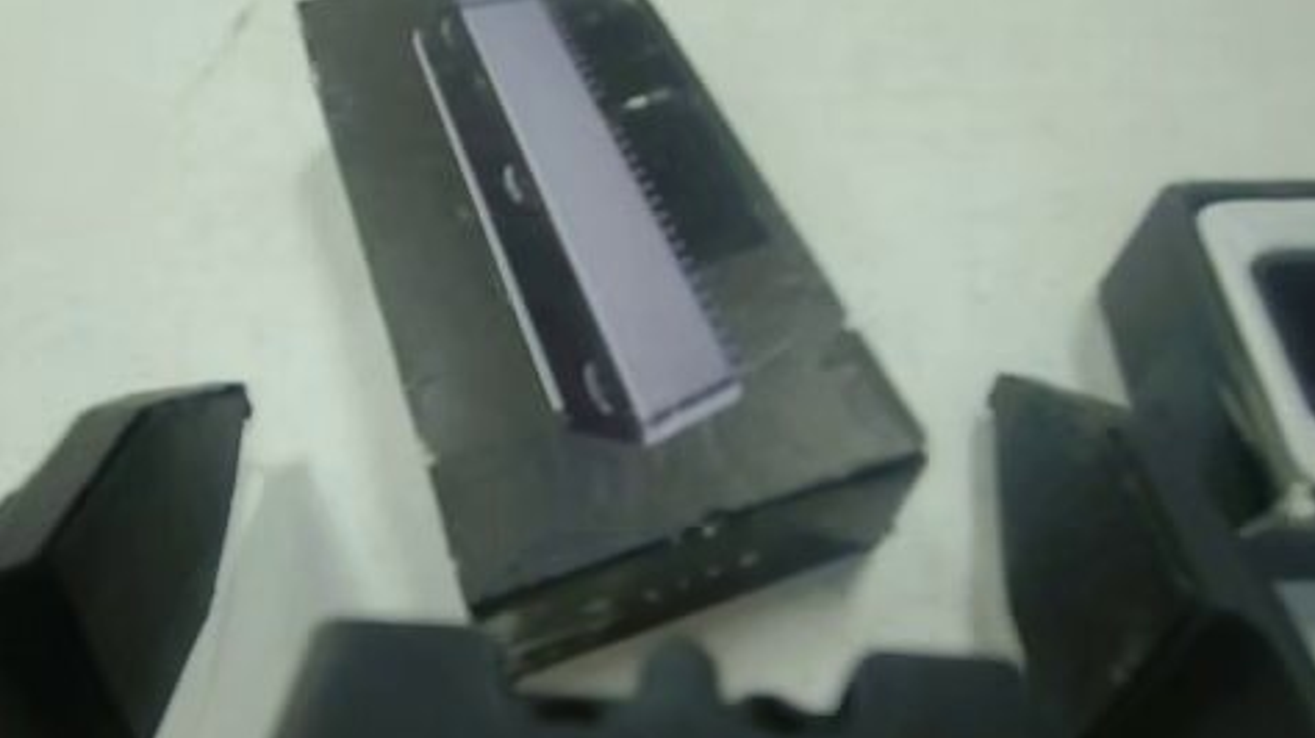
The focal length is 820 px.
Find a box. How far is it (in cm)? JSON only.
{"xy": [658, 425], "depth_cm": 9.4}
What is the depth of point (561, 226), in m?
0.107
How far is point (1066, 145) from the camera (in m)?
0.141
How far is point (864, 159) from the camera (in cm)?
14.2
